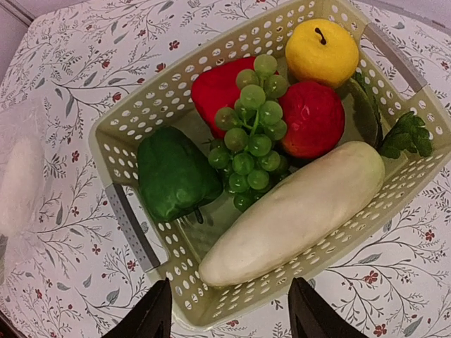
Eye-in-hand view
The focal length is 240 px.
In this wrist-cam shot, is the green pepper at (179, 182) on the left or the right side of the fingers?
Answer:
left
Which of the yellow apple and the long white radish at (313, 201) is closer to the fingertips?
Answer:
long white radish
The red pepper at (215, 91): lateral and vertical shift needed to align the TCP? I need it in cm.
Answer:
left 1.1, up 6.1
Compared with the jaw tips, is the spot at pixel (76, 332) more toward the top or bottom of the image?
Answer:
bottom
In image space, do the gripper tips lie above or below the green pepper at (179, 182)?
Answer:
below
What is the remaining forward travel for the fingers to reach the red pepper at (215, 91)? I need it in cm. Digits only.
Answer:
15.2
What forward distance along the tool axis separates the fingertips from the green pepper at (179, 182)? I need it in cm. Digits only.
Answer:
10.8
